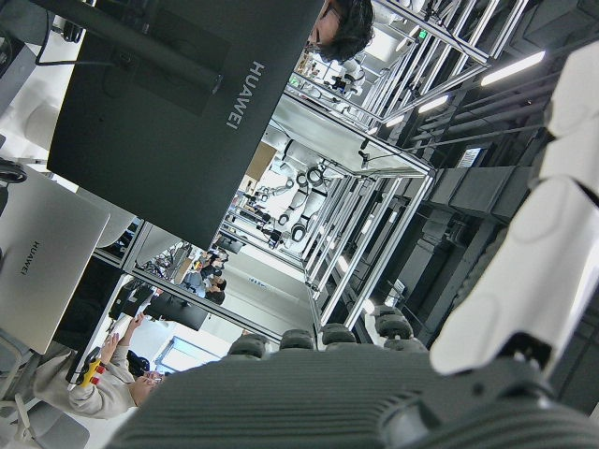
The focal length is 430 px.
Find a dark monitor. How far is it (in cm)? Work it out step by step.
Location: (161, 147)
Opposite edges: (84, 41), (266, 126)
Apparent size = √((266 − 84)² + (126 − 41)²) = 201 px
True size ≈ 31.5 cm
Depth = focal length × true size / apparent size = 430 × 31.5 / 201 = 67.4 cm
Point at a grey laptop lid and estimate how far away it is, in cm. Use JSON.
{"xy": [51, 228], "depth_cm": 83.5}
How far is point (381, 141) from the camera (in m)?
2.185
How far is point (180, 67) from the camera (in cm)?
59.9
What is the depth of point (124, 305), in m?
2.229
